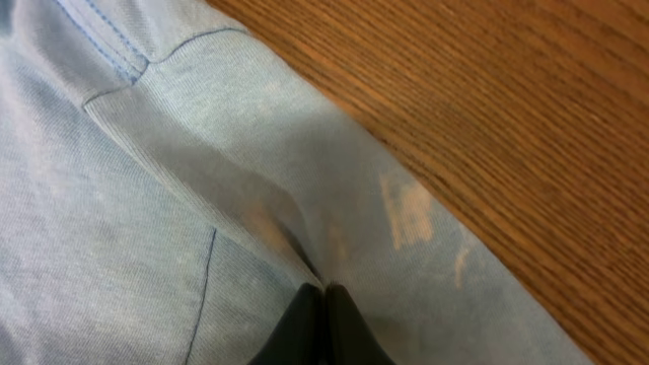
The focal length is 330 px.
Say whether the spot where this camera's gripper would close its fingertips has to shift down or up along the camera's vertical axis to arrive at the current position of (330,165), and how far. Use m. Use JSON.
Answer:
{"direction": "up", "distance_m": 0.040}

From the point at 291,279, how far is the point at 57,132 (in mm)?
85

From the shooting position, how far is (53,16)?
103mm

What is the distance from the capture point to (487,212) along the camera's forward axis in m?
0.11

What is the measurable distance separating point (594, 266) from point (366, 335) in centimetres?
9.7

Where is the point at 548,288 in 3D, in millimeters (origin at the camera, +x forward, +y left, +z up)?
(110, -77, -36)

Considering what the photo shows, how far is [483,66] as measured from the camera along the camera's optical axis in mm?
113

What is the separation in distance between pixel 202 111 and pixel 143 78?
0.02 metres

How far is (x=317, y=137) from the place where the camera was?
0.10 meters

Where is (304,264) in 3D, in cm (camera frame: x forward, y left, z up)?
(10.4, 0.5, -2.6)

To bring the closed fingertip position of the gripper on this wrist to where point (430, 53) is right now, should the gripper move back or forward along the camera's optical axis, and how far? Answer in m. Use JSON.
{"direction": "forward", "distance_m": 0.018}

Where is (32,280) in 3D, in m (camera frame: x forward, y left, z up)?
(0.097, 0.086, -0.029)

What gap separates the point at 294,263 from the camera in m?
0.10

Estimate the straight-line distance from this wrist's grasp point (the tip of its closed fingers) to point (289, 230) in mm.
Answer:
24

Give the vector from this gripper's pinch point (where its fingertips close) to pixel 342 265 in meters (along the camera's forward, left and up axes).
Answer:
(0.009, -0.007, 0.008)

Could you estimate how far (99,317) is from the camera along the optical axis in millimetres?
97

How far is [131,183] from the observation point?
10.1 cm

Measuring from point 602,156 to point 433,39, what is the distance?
7.2cm

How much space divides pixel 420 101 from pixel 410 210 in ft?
0.12

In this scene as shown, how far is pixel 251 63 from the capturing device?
0.10 metres

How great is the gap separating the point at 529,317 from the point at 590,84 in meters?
0.08

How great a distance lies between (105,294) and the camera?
9.8 centimetres
